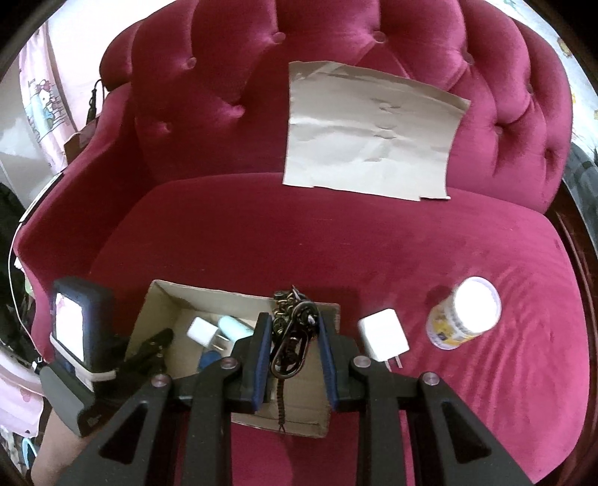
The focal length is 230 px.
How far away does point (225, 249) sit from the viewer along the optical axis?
1.078 ft

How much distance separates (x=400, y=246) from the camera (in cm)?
29.6

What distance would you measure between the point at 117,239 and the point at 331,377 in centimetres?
50.6

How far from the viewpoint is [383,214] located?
331 millimetres

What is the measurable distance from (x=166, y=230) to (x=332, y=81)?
1.255 ft

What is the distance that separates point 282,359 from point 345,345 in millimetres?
41

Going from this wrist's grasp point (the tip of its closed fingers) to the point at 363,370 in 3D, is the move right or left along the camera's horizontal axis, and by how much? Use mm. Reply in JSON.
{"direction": "right", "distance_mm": 23}

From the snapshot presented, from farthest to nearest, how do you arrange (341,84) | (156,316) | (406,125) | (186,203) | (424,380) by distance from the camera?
(186,203) > (406,125) > (341,84) > (156,316) > (424,380)

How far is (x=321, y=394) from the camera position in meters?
0.205

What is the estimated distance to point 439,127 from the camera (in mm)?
290

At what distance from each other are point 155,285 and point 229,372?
0.210 meters

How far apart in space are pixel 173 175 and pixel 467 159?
25.70 inches

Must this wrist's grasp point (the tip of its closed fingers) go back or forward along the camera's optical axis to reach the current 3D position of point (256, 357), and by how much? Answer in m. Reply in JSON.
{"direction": "back", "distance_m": 0.047}

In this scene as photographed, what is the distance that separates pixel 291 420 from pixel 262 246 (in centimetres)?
22.8

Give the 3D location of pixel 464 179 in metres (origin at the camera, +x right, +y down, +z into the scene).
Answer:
(0.338, -0.160, 0.344)

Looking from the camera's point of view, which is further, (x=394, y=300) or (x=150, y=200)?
(x=150, y=200)

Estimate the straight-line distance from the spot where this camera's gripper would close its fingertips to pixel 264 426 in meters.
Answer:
0.104

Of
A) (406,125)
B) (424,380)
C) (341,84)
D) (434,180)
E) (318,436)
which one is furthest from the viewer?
(434,180)

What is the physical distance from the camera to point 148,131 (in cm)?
40.7

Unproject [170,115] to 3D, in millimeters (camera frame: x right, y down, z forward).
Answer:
(-273, -319, 378)

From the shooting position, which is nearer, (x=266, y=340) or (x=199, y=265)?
(x=266, y=340)

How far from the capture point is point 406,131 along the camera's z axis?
12.49 inches

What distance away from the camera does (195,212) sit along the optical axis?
389 mm

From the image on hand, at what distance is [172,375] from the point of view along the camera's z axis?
0.224m

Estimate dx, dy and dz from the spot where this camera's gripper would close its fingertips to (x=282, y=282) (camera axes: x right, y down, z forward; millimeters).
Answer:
(-16, -9, 159)

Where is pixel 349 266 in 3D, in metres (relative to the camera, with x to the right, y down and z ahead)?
(0.070, 0.009, 0.289)

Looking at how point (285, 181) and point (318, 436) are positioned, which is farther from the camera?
point (285, 181)
